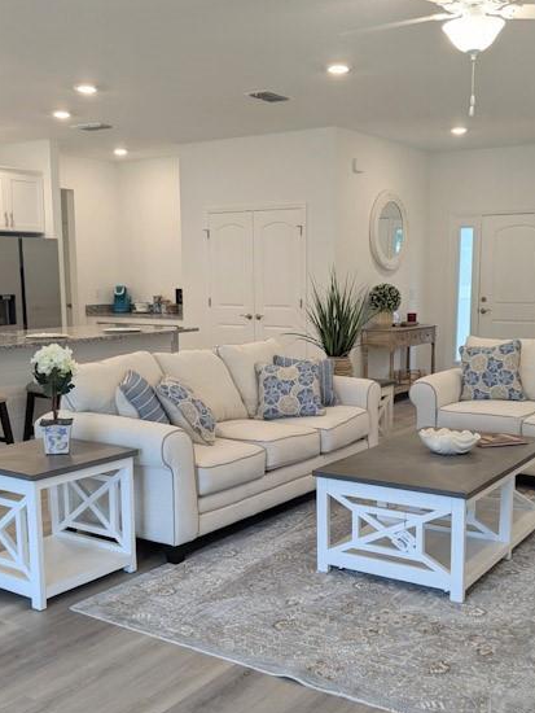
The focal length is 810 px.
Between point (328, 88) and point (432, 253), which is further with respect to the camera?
point (432, 253)

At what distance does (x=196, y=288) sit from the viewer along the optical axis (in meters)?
8.71

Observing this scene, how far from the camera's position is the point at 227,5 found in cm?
417

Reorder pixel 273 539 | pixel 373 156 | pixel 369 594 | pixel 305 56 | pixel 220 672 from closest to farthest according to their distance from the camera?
pixel 220 672 → pixel 369 594 → pixel 273 539 → pixel 305 56 → pixel 373 156

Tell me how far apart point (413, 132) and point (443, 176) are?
148 cm

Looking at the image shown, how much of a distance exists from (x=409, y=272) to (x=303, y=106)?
2.97 m

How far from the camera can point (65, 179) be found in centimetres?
954

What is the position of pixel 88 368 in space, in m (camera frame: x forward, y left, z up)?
(4.09, 0.89, -0.06)

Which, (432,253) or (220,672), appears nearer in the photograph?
(220,672)

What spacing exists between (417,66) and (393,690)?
411 centimetres

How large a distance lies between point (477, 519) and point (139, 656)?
1.97 metres

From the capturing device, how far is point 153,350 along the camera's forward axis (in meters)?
6.81

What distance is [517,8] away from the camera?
381 centimetres

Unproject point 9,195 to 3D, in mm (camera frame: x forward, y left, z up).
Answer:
(8235, 2547, 1587)

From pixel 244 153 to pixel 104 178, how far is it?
2514 mm

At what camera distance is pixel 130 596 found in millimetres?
3322

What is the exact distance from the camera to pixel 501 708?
2411 mm

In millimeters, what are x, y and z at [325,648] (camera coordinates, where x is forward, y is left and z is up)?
(2825, -208, -1043)

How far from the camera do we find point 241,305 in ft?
27.5

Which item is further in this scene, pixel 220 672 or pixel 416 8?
pixel 416 8

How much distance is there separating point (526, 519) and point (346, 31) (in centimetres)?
283

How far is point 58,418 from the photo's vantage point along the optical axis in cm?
365

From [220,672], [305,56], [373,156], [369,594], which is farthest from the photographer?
[373,156]
